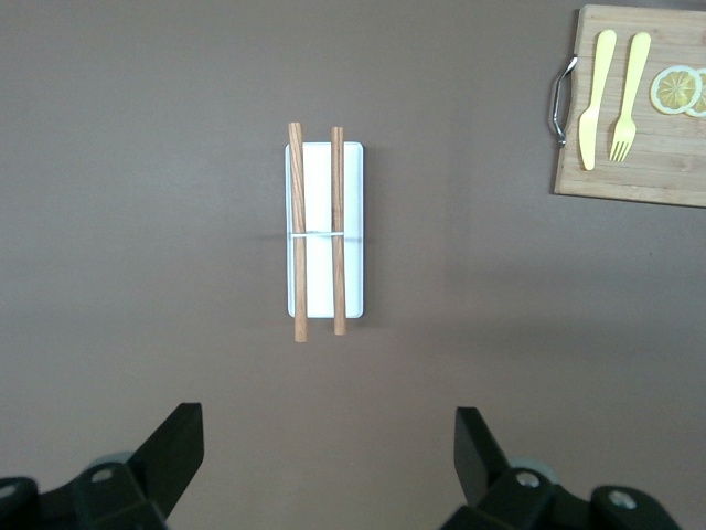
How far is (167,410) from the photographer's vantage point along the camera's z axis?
635mm

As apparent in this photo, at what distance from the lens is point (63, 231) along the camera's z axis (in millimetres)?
611

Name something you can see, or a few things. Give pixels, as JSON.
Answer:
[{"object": "white tray", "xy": [318, 237]}]

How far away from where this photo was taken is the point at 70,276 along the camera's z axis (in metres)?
0.62

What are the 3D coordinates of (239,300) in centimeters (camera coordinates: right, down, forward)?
(-16.7, 4.5, 61.3)

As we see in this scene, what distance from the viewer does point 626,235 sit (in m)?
0.58

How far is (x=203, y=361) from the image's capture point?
2.049ft

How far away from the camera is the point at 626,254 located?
1.917ft

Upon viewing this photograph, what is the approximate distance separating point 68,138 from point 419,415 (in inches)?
25.04

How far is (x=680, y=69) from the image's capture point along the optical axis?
0.55 metres

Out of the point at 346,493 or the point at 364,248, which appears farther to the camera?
the point at 346,493

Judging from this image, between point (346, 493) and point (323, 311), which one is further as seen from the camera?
point (346, 493)

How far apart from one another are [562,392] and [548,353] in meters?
0.06

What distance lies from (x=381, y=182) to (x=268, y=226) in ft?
0.55

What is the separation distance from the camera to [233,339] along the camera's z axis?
2.032 ft

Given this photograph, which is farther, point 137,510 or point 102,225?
point 102,225

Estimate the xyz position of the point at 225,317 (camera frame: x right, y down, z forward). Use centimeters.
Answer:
(-18.9, 6.9, 61.6)

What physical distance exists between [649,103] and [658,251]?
0.20m
